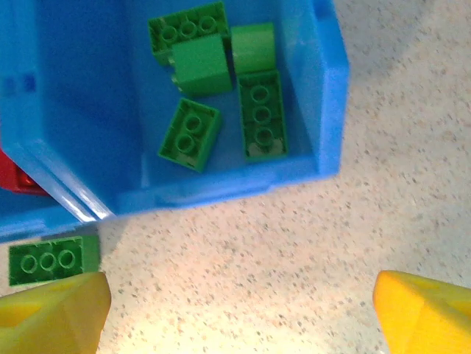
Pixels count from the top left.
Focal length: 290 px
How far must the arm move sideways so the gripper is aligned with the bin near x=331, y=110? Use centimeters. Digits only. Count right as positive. +4
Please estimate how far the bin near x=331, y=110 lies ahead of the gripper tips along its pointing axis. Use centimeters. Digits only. 7
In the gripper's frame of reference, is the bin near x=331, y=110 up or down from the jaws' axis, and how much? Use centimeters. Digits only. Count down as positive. -4
